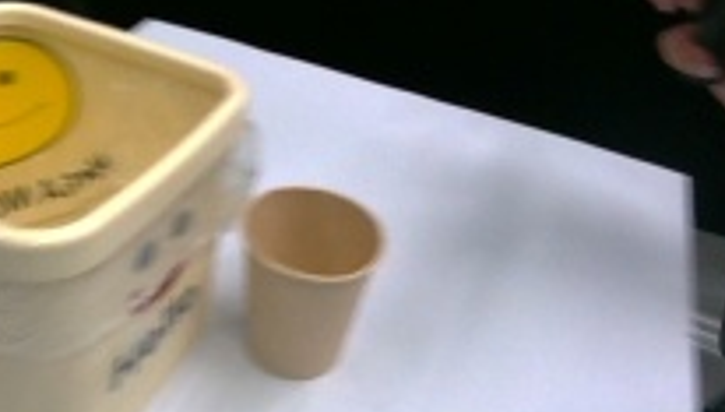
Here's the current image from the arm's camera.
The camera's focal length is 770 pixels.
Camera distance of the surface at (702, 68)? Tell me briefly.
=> Maybe 18.2 in.
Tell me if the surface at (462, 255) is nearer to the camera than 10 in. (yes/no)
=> No
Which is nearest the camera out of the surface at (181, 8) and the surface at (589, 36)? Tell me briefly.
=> The surface at (589, 36), by the look of it.
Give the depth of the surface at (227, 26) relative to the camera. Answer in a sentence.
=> It's roughly 47.9 in from the lens.
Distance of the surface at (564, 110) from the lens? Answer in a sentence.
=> It's 41.6 in away.
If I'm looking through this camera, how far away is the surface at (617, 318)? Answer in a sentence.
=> It's 19.6 in away.
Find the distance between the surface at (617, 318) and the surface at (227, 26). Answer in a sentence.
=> I get 34.9 in.
